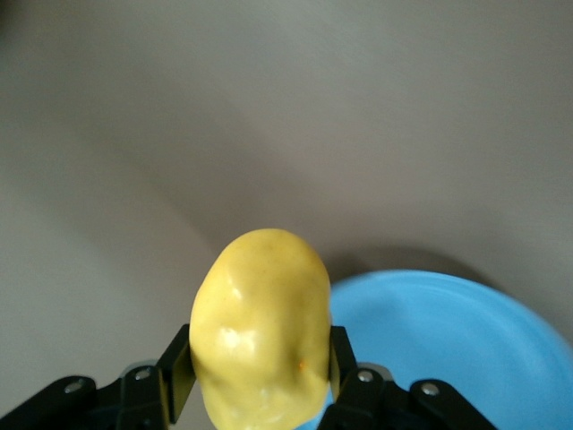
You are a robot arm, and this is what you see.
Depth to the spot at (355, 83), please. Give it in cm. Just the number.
23
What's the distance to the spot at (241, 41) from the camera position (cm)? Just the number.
25
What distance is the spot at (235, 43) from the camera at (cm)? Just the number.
25
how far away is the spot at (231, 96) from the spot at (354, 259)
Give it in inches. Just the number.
6
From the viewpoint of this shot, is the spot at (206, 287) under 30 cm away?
Yes
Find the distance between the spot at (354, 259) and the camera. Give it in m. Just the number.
0.25
